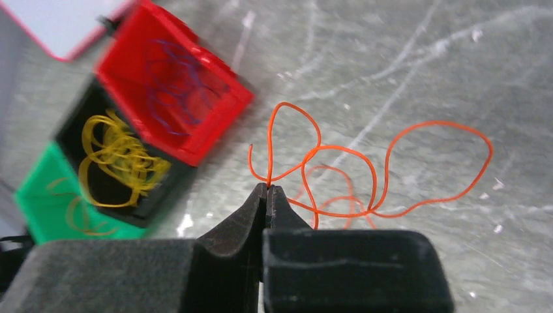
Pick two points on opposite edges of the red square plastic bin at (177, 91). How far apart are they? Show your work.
True size ≈ 18.4 cm
Edge pixels: (115, 38), (221, 135)
Size in pixels = √((221 − 115)² + (135 − 38)²) = 144 px
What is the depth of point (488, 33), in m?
0.273
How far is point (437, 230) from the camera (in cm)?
28.2
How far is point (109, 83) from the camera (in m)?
0.355
